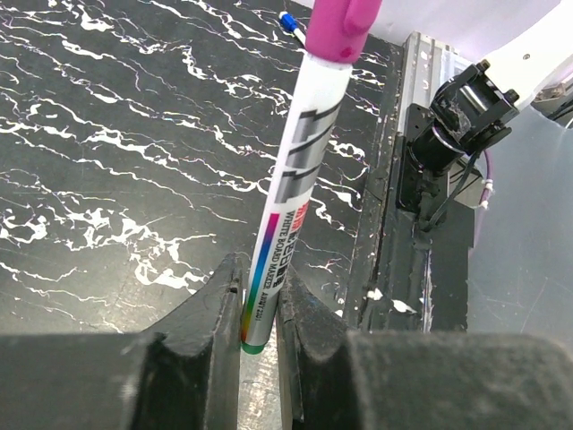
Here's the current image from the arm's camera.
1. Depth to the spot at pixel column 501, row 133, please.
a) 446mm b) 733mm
a
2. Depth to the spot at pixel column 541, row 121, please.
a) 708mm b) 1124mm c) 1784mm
a
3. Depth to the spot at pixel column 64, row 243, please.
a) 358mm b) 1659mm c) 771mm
a
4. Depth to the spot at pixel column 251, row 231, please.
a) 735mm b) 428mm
b
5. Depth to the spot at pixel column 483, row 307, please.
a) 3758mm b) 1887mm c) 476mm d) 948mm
c
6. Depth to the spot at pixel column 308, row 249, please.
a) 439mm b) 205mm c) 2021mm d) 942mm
a
